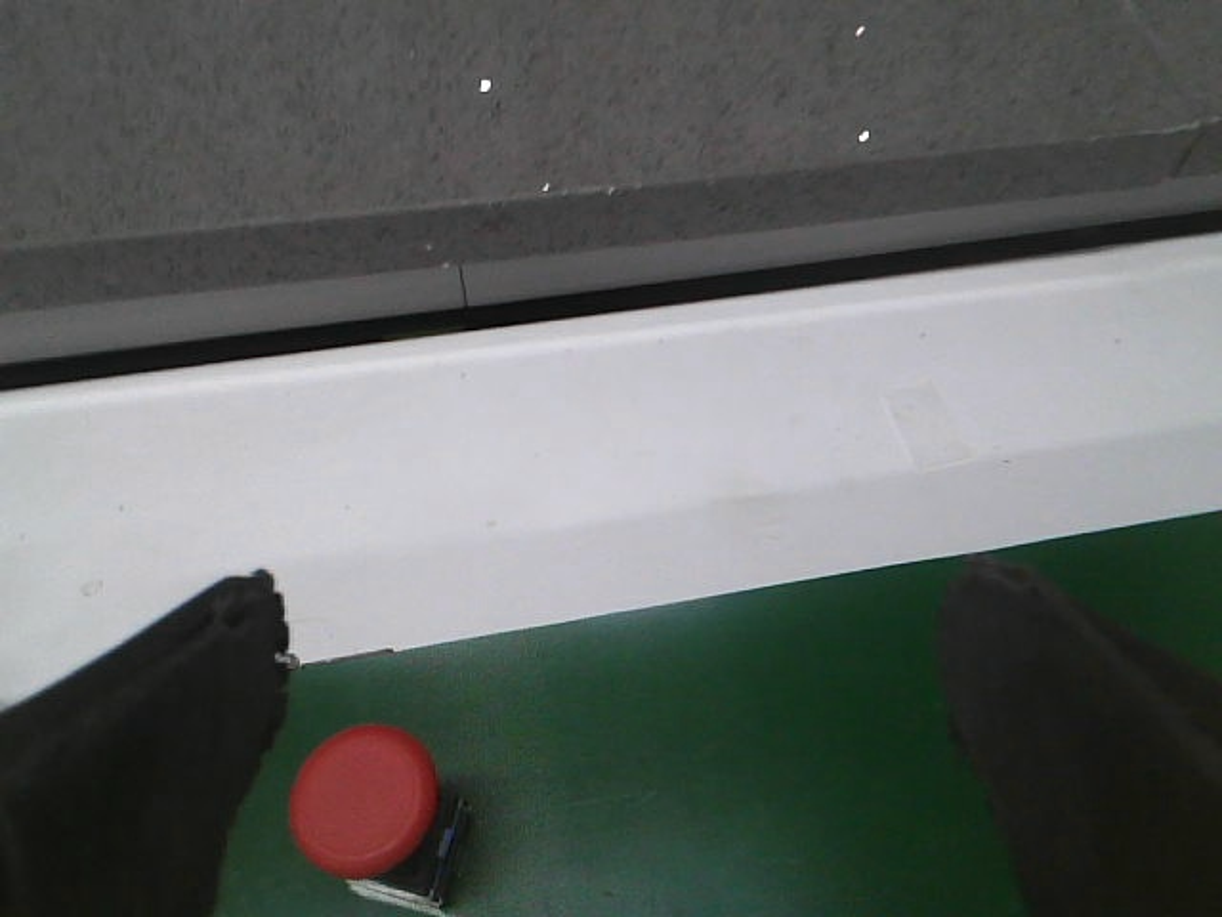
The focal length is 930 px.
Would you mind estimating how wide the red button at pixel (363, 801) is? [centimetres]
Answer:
Somewhere near 3.6 cm.
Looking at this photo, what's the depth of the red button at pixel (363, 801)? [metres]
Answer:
Somewhere near 0.237 m.
